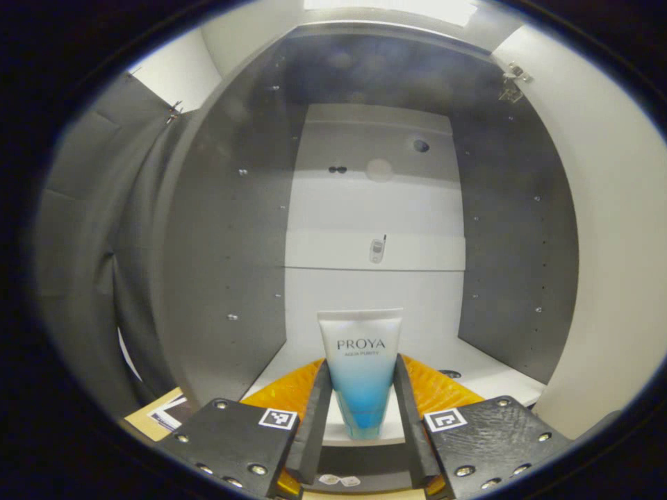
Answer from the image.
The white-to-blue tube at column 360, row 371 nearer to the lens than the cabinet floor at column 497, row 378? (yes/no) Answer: Yes.
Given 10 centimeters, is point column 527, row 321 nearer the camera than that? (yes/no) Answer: No.
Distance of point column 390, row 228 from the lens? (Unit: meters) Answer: 0.421 meters.
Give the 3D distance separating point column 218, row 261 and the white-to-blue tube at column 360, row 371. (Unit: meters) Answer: 0.157 meters.
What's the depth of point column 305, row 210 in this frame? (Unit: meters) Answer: 0.433 meters.
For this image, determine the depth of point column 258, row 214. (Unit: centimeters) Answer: 27.8 centimeters.
